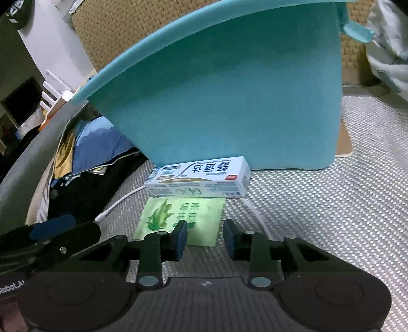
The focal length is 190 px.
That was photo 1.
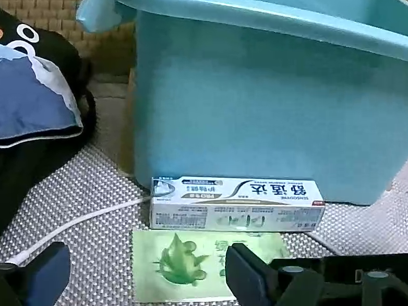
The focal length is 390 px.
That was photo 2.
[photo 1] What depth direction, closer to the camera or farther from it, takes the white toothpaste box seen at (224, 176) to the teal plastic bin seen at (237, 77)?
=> closer
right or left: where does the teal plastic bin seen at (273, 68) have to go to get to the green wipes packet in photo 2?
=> left
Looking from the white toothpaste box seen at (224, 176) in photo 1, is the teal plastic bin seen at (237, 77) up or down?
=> up
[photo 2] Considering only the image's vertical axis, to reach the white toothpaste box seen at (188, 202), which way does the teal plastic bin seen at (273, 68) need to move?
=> down
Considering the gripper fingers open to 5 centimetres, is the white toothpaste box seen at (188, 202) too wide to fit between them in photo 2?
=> No
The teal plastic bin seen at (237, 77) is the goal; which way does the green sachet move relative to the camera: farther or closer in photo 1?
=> closer
